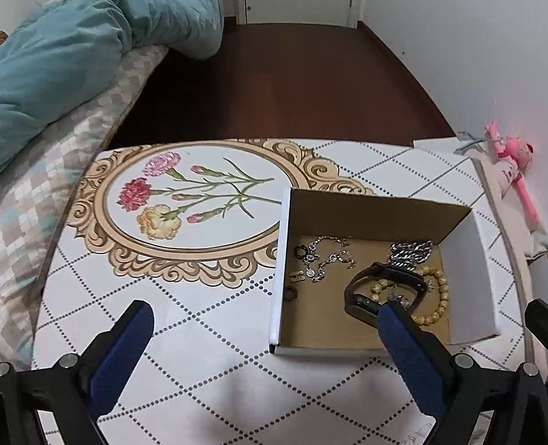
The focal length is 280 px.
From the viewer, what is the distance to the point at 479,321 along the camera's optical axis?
0.568 ft

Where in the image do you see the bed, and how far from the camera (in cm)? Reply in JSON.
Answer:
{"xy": [37, 187], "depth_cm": 27.7}

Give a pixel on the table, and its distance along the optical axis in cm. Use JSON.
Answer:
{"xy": [181, 349], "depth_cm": 21.0}

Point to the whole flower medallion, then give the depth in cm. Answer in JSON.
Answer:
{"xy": [190, 209], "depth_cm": 28.4}

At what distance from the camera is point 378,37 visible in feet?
4.734

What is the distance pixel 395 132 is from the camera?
1.035 meters

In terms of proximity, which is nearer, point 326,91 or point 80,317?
point 80,317

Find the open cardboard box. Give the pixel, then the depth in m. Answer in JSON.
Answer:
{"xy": [473, 277], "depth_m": 0.195}

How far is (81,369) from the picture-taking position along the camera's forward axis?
2.32 inches

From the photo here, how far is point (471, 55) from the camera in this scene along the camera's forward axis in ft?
2.259

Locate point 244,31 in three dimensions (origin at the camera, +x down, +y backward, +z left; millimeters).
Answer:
(-1343, -1596, 196)

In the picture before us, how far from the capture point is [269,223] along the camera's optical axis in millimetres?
277

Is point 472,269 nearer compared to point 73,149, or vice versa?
point 472,269

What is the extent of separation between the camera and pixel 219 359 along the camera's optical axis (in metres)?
0.208

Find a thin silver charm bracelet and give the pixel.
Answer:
(327,256)

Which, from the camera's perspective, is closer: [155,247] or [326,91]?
[155,247]

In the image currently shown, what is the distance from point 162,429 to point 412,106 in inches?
57.21

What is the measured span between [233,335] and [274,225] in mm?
114

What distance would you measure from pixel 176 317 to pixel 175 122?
1.007 metres

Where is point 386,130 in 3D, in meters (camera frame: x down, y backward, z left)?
(-0.380, -1.038, -0.469)

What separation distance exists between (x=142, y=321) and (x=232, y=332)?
0.137m

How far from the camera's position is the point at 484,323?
6.53 inches
